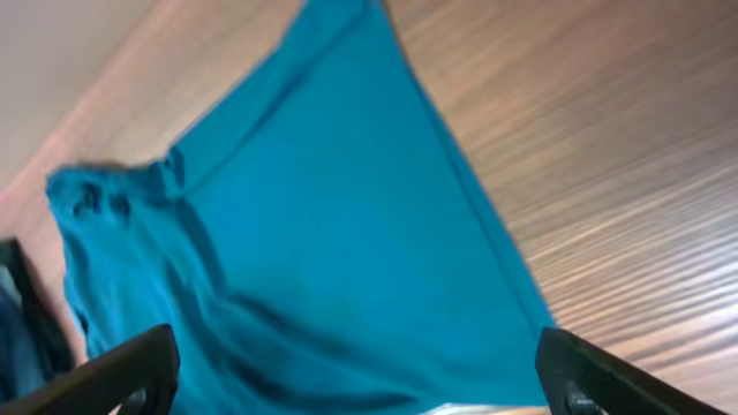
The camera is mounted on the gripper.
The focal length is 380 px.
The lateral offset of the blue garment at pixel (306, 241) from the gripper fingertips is seventy-five millimetres to the left.
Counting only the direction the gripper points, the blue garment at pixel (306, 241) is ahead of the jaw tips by three hundred twenty-seven millimetres.
